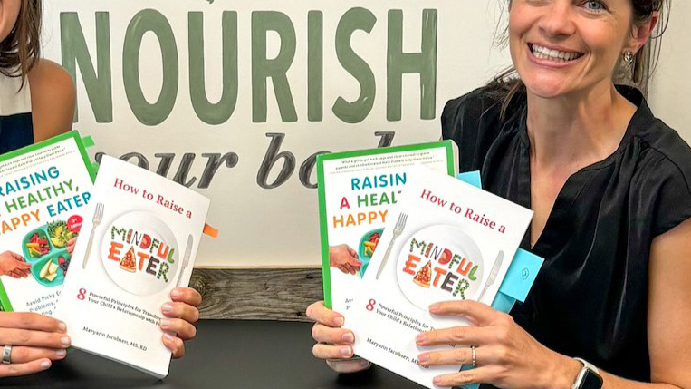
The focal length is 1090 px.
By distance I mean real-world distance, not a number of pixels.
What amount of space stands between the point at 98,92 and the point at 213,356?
673 mm

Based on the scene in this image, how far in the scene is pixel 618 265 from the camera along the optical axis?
1768 millimetres

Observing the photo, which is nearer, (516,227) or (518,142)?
(516,227)

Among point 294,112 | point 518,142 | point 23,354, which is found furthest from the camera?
point 294,112

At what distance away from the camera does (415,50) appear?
226 centimetres

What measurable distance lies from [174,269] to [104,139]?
632 mm

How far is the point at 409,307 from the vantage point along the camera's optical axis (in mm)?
1602

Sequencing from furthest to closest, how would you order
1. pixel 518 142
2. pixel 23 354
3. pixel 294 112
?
pixel 294 112 → pixel 518 142 → pixel 23 354

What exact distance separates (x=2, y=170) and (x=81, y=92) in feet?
1.93

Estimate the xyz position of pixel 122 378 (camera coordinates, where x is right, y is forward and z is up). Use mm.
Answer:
(-341, 1649, -280)

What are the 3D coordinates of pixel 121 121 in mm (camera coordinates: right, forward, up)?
(-462, 2217, 152)

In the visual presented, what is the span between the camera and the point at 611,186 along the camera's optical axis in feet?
5.77

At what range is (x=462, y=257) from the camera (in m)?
1.61

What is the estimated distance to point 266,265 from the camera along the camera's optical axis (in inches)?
89.8

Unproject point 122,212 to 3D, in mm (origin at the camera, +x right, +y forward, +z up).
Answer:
(-341, 1644, -28)

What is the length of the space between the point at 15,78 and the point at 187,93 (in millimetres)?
443

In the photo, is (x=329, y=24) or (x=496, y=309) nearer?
(x=496, y=309)

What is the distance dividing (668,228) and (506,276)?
274 millimetres

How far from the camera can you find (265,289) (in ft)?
7.45

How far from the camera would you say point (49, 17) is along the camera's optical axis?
7.06 feet

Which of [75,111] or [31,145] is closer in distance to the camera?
[31,145]

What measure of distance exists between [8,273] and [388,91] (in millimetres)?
930

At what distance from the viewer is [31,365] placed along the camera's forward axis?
1574 millimetres
